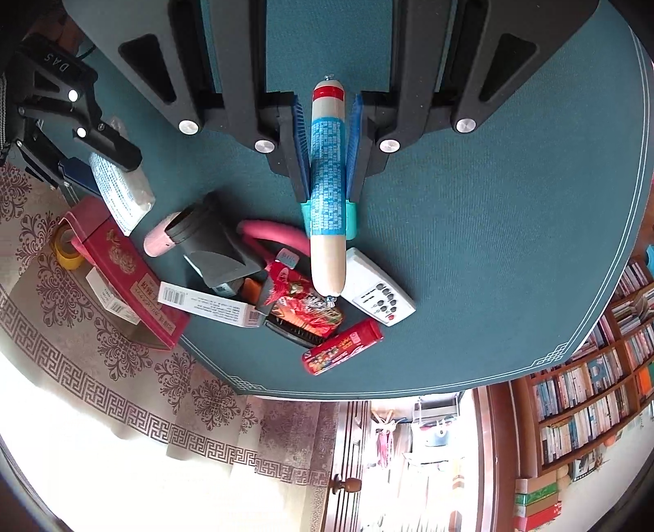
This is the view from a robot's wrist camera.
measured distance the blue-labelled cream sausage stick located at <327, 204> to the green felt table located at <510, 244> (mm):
185
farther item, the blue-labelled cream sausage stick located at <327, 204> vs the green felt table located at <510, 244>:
green felt table
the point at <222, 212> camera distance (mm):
203
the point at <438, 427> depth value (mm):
2253
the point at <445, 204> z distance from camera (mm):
178
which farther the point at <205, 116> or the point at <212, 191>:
point at <212, 191>
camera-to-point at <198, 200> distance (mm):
198
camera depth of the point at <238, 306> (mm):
229
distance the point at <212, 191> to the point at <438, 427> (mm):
3205
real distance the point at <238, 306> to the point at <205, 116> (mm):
194
